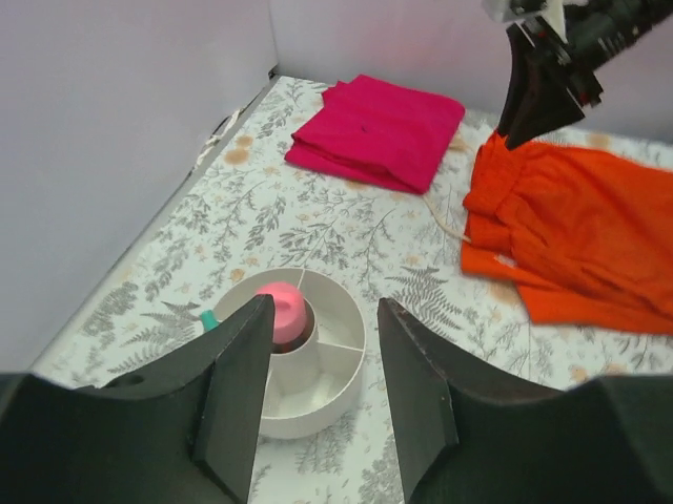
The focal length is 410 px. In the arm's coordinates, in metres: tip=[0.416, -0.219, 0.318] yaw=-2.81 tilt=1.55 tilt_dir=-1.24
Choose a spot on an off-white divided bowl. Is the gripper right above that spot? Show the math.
Off-white divided bowl: pixel (313, 382)
Spot straight below the gripper: (340, 473)
Error right in the image ≈ -0.023 m
Error up in the image ≈ 0.074 m
Image right, in the arm's axes = (cos(yaw), sin(yaw)) = (cos(-2.81), sin(-2.81)) = (-0.946, -0.326)
Image up, in the arm's axes = (-sin(yaw), cos(yaw)) = (0.326, -0.946)
Move = error right · image right + error up · image up = -0.023 · (-0.946, -0.326) + 0.074 · (0.326, -0.946) = (0.046, -0.063) m
New position = tip + move = (0.416, -0.219) + (0.046, -0.063) = (0.462, -0.282) m
Length of the move = √(0.046² + (-0.063)²) = 0.078 m
Lined up (within 0.02 m)? 0.078 ≥ 0.02, so no
